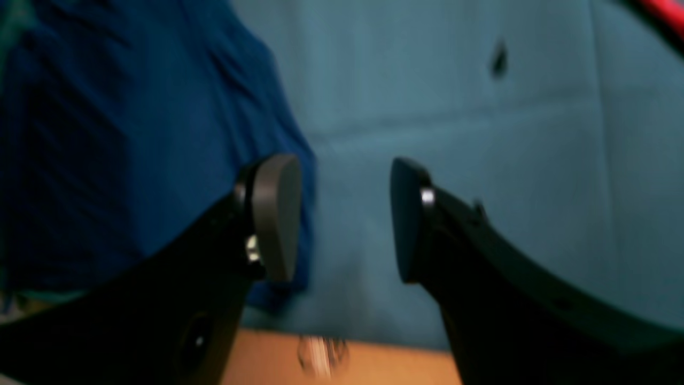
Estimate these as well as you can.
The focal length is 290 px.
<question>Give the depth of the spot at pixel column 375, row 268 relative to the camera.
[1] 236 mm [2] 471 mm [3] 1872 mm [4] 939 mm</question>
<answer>1</answer>
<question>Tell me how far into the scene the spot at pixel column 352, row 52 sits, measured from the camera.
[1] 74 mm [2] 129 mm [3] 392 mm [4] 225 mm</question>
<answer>4</answer>
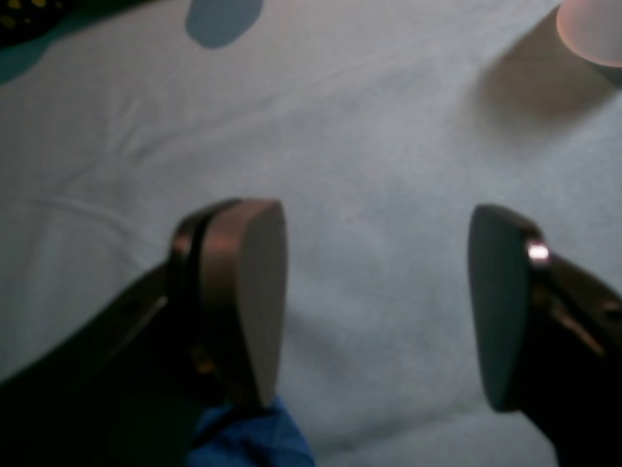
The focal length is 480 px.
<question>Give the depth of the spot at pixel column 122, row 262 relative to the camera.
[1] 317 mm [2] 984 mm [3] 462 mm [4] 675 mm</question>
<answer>1</answer>
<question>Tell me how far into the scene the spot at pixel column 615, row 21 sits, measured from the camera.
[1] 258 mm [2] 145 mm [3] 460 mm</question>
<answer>1</answer>
